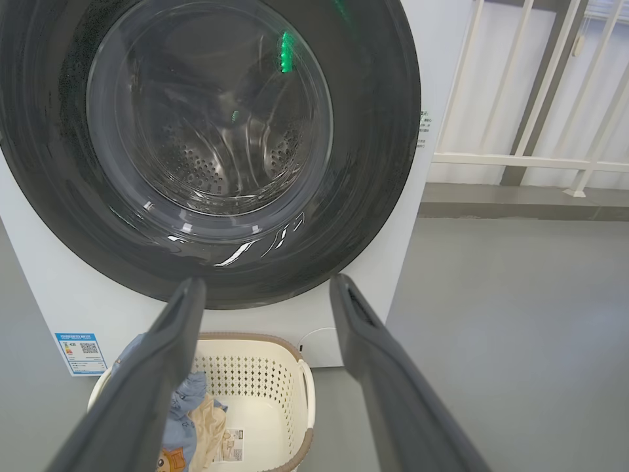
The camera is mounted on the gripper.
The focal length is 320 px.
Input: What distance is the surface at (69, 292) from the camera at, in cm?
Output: 43.7 centimetres.
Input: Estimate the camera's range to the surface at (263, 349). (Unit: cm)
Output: 52.6 centimetres.
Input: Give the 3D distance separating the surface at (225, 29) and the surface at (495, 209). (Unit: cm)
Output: 128.4 centimetres.
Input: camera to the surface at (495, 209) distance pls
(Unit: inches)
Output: 52.6 inches.
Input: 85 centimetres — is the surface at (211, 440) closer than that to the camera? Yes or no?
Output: Yes.
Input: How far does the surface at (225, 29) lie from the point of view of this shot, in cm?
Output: 34.1 centimetres.
